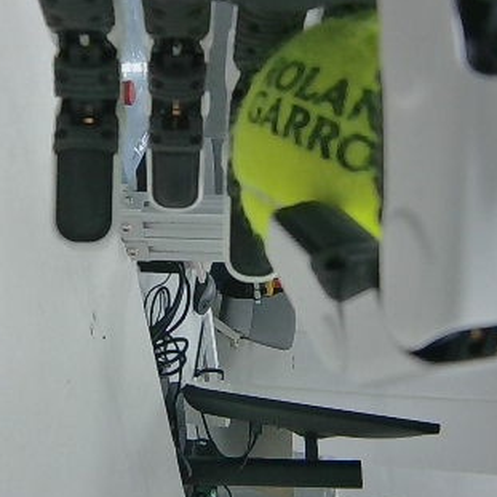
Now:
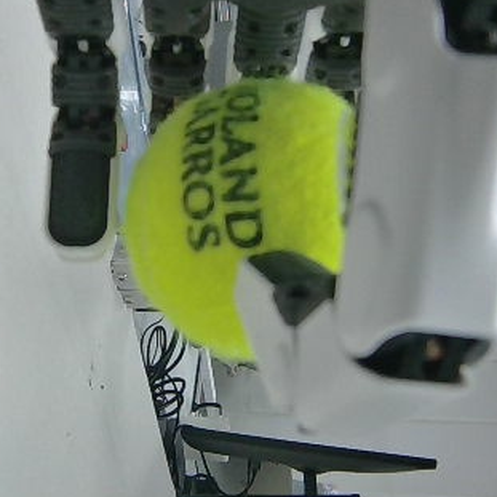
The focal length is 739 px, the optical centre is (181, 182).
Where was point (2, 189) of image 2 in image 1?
[3, 122]
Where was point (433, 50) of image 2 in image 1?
moved
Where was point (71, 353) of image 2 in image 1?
[72, 300]
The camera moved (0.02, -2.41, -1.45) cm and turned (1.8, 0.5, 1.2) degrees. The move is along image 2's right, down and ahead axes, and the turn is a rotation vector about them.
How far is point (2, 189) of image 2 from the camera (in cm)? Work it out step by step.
Same point in image 1: (3, 122)
Lens distortion: small
Without the rotation = (3, 122) rotated by (-1.8, -0.5, -1.2) degrees = (-4, 149)
Disparity in y = 149 - 189 = -40 px
Pixels from centre = 149 - 182 = -33 px
Depth = (focal length · move down - pixels from centre · move ahead) / disparity = (739 · (-2.41) - (-33) · (-1.45)) / (-40) = (-1780.99 - 47.85) / (-40) = -1828.84 / (-40) = 45.7 cm
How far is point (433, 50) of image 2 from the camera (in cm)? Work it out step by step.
Same point in image 1: it moved, so can't triangulate
Estimated depth ≈ 7.5 cm
